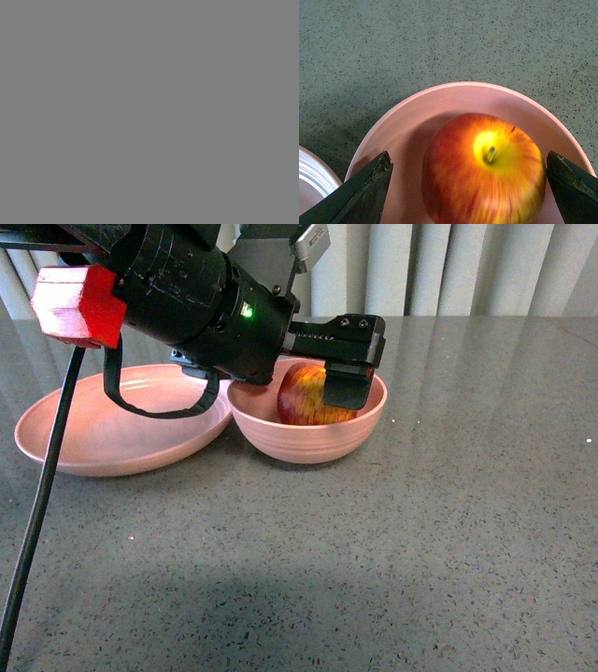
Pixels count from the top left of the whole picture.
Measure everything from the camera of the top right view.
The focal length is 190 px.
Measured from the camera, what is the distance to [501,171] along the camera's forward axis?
8.7cm

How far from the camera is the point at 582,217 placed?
74 millimetres

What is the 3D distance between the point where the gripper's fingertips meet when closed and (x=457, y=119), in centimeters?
1.9

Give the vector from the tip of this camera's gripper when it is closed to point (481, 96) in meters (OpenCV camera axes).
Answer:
(0.013, -0.034, 0.025)

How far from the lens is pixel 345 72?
18.8 cm

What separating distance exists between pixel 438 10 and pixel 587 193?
0.24 meters

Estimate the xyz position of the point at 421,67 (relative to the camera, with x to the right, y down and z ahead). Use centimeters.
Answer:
(-2.8, -4.9, 19.5)

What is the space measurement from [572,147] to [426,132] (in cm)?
9.4

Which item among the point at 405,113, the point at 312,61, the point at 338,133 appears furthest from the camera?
the point at 312,61

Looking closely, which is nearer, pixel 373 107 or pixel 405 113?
pixel 405 113

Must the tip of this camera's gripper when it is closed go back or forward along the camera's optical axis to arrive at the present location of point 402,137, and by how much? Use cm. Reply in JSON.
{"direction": "forward", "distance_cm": 3.0}

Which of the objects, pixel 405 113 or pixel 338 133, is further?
pixel 338 133

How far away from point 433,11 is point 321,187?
0.22 m

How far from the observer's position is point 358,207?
7.0cm

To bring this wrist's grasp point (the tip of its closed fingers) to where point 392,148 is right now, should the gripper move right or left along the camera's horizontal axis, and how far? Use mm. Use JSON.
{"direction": "left", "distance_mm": 47}

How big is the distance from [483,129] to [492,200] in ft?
0.11

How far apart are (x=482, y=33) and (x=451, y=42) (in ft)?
0.14

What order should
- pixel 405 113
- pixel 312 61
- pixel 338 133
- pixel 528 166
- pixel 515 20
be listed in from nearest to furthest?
pixel 528 166
pixel 405 113
pixel 338 133
pixel 312 61
pixel 515 20

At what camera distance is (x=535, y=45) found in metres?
0.21

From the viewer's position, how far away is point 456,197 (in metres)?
0.08

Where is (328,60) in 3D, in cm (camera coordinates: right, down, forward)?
(-12.5, -5.7, 19.3)

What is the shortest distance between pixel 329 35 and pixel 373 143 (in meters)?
0.17

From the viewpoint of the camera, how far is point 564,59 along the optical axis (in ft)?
0.69

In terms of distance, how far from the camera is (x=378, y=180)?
0.08 m

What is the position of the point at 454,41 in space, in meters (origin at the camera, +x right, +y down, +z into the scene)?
(0.007, -0.083, 0.212)

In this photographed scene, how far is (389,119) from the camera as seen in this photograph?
0.11 m

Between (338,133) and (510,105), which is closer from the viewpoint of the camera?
(510,105)
